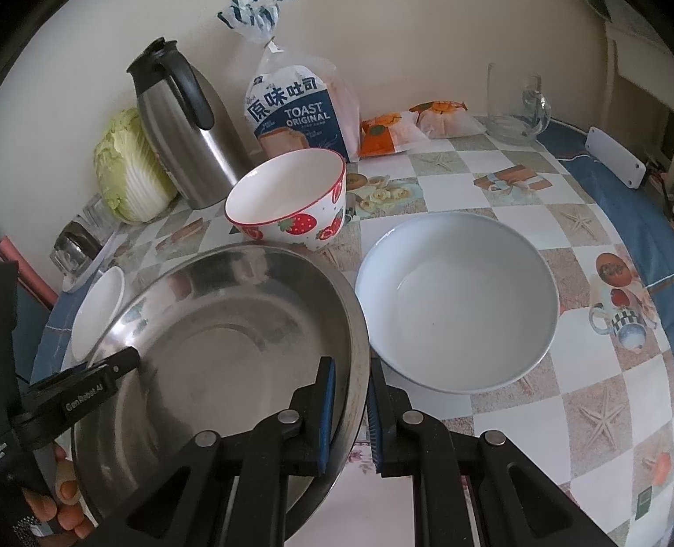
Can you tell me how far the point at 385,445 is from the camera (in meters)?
0.068

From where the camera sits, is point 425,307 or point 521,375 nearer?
point 521,375

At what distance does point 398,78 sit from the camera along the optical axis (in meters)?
0.355

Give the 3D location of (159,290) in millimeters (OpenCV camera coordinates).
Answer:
(-159, 12, 204)

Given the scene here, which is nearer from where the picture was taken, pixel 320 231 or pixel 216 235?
pixel 320 231

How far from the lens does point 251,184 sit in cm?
25.5

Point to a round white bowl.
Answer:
(459, 296)

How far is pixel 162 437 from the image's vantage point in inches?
5.49

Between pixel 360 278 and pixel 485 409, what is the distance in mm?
112

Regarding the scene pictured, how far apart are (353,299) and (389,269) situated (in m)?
0.039

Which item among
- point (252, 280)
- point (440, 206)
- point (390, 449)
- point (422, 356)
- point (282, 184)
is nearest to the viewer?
point (390, 449)

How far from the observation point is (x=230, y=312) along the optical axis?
0.196m

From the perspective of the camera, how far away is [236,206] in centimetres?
23.4

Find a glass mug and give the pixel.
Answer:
[517, 102]

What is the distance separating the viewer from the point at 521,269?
0.443ft

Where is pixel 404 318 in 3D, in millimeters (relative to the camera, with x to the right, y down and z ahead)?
(41, 27, 158)

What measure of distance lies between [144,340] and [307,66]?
0.335 meters

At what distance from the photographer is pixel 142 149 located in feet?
1.039

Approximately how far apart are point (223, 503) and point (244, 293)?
161 millimetres
